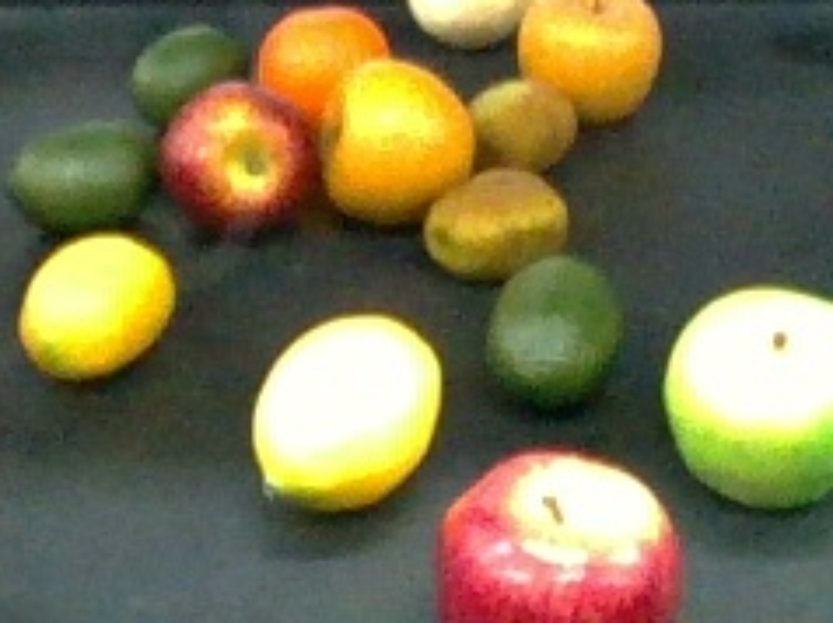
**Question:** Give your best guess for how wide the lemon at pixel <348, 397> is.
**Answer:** 7 cm

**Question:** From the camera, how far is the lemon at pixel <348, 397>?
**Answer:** 56 cm

